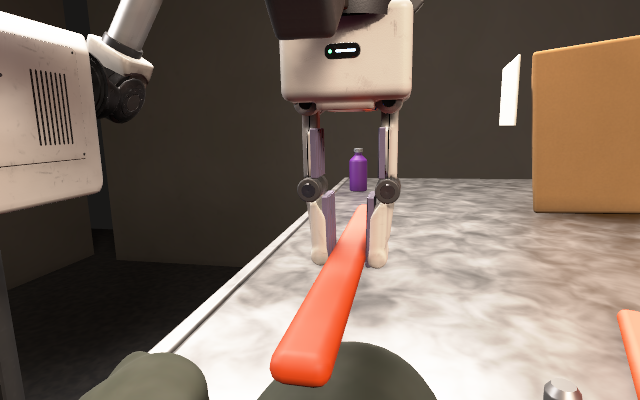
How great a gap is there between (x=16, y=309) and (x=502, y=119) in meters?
2.804

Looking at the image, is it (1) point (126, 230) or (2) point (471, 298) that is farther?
(1) point (126, 230)

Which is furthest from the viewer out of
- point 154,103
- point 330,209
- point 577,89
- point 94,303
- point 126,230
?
point 126,230

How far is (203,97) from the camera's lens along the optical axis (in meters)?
2.847

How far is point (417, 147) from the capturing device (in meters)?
2.609

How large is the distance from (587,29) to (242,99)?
2185mm

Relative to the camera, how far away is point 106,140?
3.071 m

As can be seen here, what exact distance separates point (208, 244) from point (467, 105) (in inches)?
83.00

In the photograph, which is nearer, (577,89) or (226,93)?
(577,89)

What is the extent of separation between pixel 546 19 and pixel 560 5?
100 mm

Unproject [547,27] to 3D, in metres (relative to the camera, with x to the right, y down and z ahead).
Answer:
(1.349, -1.023, 2.336)

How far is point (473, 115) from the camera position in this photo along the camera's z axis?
2.504m

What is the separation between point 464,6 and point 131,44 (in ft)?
7.413

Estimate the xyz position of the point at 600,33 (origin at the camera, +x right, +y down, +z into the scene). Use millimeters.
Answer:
(1629, -967, 2287)

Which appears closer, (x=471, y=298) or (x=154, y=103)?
(x=471, y=298)

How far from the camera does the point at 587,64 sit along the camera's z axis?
2.515ft

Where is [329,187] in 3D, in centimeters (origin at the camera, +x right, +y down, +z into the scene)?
(6.7, -8.8, 277.8)

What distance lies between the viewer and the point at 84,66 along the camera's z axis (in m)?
0.633

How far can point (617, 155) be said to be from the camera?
77.3 centimetres

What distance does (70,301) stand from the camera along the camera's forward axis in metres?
2.469

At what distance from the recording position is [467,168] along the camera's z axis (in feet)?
8.429

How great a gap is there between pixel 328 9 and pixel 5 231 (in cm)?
328.5

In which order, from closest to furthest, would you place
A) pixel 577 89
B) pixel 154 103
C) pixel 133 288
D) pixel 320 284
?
pixel 320 284, pixel 577 89, pixel 133 288, pixel 154 103
